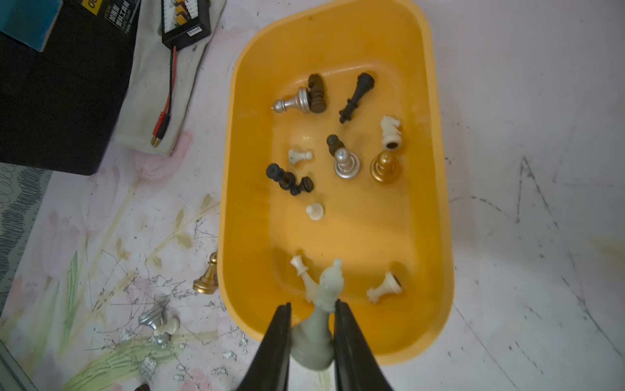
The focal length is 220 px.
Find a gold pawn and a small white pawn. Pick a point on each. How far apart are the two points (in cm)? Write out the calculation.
Gold pawn: pixel (385, 165), depth: about 17.4 cm
Small white pawn: pixel (391, 287), depth: about 17.7 cm
Offset across the image: about 9.2 cm
Depth offset = 17.7 - 17.4 = 0.3 cm
Straight-line distance = sqrt(offset across the image^2 + depth offset^2) = sqrt(9.2^2 + 0.3^2) = 9.2 cm
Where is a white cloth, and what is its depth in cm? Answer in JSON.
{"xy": [148, 84], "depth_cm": 31.3}
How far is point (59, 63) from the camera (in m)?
0.275
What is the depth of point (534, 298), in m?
0.160
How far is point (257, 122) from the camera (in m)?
0.225
